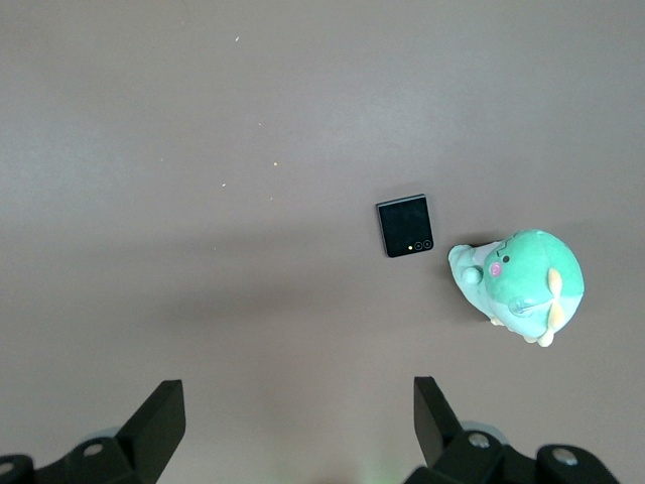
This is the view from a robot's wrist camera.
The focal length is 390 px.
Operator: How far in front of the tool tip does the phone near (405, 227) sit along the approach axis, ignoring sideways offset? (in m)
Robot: That'd be 0.415 meters.
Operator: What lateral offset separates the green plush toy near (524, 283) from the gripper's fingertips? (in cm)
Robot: Something like 23.2 centimeters right.
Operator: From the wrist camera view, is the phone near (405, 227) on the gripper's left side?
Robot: no
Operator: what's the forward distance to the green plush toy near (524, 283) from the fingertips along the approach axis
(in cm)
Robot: Approx. 26.0 centimeters.
